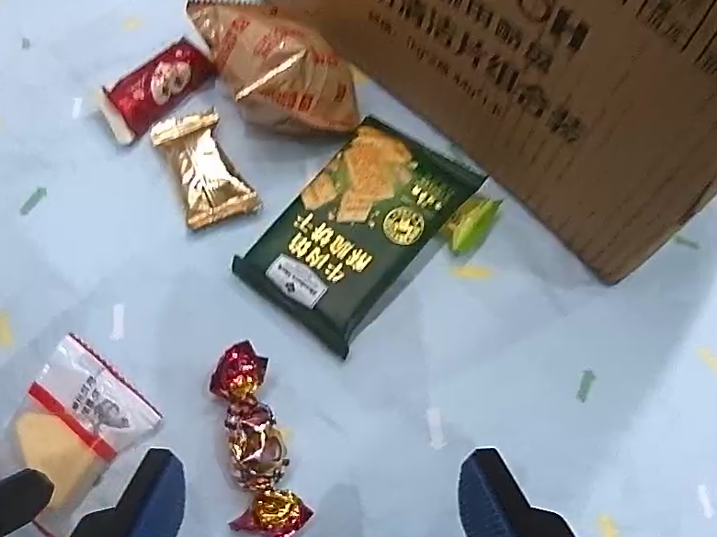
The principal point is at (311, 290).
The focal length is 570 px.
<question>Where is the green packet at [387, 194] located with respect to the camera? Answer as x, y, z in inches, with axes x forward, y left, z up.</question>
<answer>8.0, -0.9, 1.6</answer>
